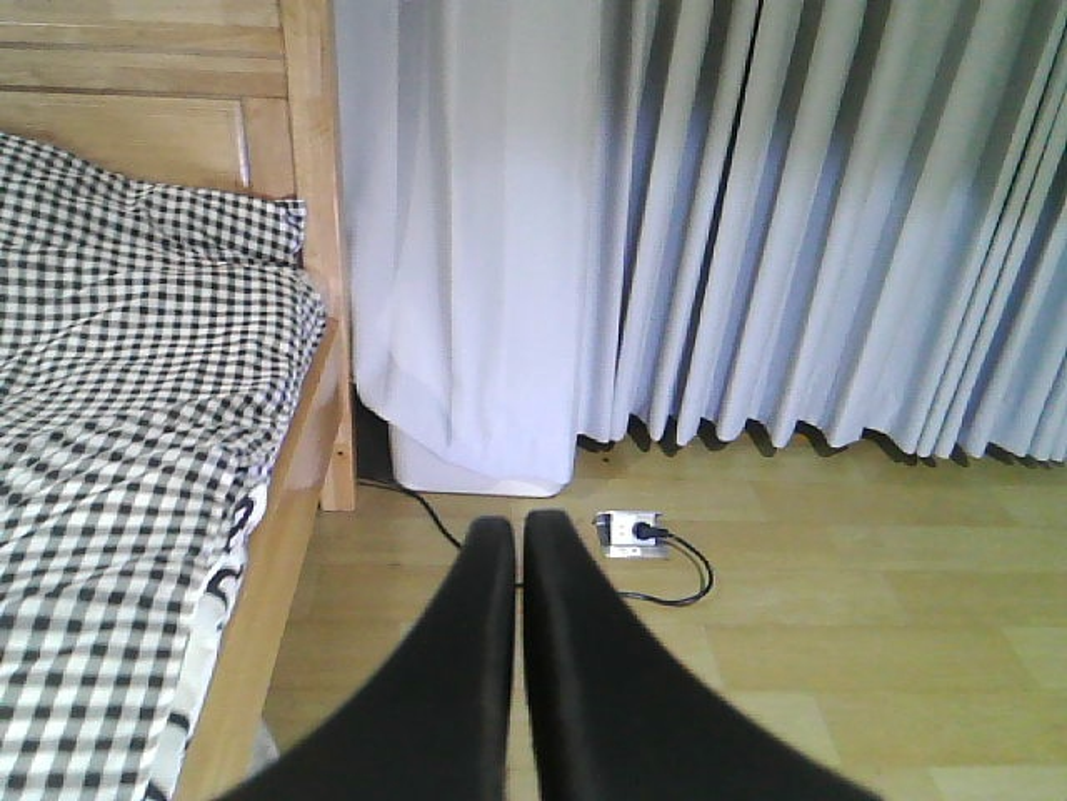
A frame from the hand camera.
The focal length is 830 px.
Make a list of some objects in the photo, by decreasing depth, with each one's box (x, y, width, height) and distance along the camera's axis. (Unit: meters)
- white plastic box: [388, 426, 174, 71], 1.542 m
- white power strip: [594, 511, 73, 48], 1.487 m
- white curtain: [337, 0, 730, 484], 1.352 m
- wooden bed: [0, 0, 355, 799], 1.159 m
- black and white checkered bedsheet: [0, 134, 323, 665], 0.980 m

